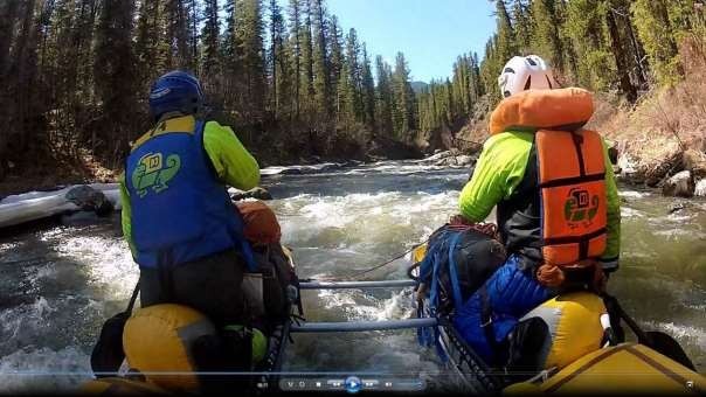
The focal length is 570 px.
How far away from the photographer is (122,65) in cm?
2858

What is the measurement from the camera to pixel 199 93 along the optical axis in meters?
3.58

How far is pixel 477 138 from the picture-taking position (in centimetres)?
6638

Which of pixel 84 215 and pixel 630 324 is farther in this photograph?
pixel 84 215

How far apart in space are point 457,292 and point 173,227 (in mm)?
1768

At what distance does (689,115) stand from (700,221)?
5.88 m

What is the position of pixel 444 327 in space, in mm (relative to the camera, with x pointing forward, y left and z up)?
(3781, -606, -853)

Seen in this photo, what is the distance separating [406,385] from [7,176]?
77.0 ft

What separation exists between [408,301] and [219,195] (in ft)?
10.7

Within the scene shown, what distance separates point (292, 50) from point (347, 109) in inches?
401

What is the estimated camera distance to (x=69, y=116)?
2769 centimetres

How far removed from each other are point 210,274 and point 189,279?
0.37 ft

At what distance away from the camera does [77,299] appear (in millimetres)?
6832

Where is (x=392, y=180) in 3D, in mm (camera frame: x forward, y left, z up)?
(23453, -1604, 742)

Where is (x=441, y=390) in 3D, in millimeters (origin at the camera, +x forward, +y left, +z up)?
(3383, -522, -1136)

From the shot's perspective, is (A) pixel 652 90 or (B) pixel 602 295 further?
(A) pixel 652 90

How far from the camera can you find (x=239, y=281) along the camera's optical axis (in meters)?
3.26

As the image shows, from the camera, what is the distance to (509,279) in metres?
3.21

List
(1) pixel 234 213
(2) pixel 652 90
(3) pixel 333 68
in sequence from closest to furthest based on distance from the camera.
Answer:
(1) pixel 234 213 → (2) pixel 652 90 → (3) pixel 333 68

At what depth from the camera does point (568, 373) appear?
252cm

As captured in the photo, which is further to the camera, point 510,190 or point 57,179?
point 57,179

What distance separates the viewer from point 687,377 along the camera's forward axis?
2291 millimetres

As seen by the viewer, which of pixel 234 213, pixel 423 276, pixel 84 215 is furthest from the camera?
pixel 84 215
